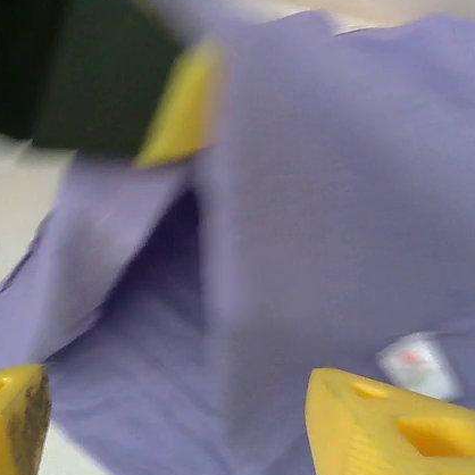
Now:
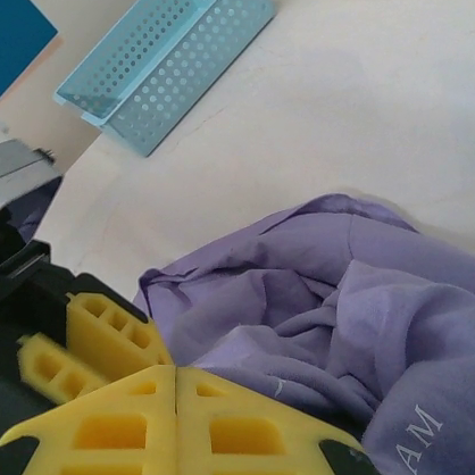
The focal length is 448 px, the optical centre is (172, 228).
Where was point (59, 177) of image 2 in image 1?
moved
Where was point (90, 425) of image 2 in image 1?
on the gripper
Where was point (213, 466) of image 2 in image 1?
on the gripper
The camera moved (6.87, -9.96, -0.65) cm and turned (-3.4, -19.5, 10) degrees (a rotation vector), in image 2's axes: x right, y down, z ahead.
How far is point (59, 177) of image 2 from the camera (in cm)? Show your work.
In image 1: it moved, so can't triangulate
Depth by eye ≈ 16.4 cm
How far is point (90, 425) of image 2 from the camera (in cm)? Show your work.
In image 1: it moves with the camera, so can't triangulate
Depth by eye ≈ 7.0 cm
